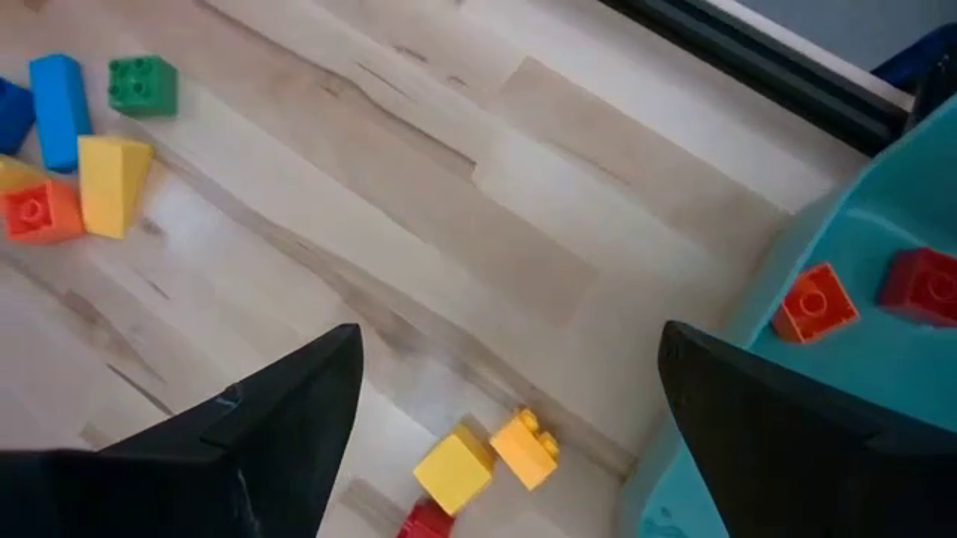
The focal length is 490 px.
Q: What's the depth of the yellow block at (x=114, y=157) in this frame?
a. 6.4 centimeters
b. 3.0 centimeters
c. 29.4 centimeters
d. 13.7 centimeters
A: c. 29.4 centimeters
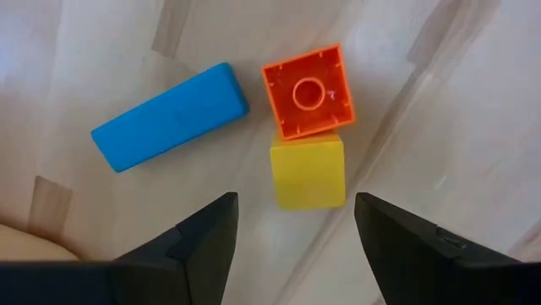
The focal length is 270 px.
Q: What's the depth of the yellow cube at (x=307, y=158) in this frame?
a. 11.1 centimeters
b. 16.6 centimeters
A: a. 11.1 centimeters
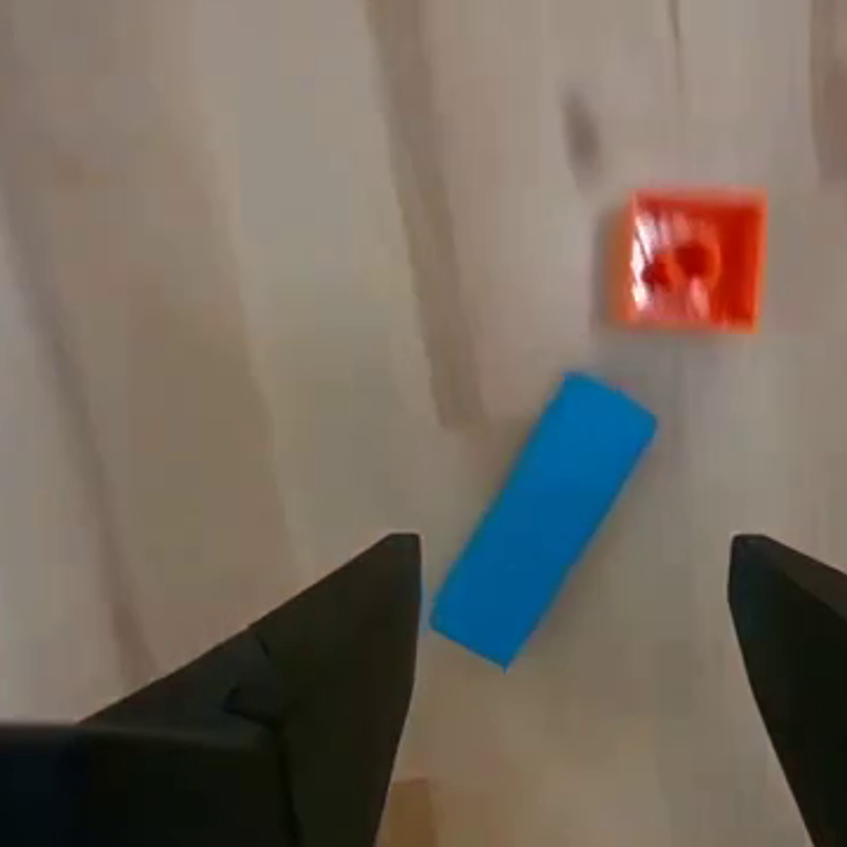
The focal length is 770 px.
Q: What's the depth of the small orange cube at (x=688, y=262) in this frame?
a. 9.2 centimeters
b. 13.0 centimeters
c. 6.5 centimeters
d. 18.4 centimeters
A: d. 18.4 centimeters
